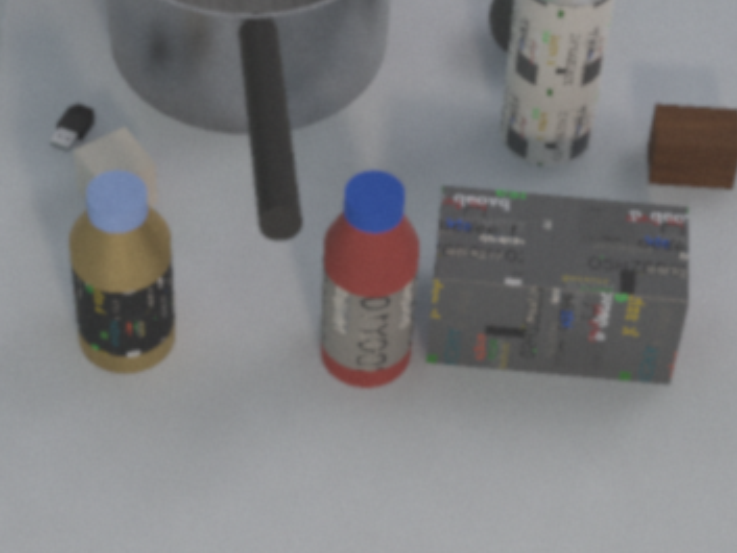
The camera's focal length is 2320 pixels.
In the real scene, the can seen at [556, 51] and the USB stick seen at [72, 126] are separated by 0.28 m, point to point.
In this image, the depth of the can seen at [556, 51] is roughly 1.25 m.
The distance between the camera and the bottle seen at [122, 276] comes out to 1.16 m.
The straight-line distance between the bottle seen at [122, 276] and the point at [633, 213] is 0.27 m.
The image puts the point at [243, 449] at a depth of 1.19 m.
